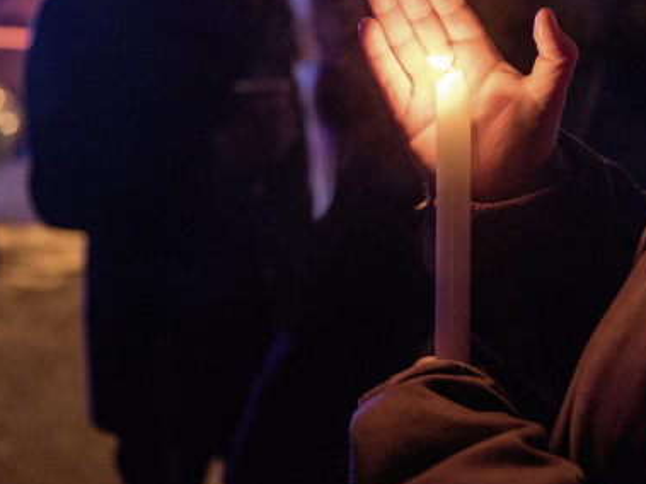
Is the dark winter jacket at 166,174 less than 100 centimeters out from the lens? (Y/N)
N
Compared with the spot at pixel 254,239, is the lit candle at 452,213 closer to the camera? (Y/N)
Y
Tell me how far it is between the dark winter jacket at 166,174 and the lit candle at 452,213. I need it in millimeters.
1098 millimeters
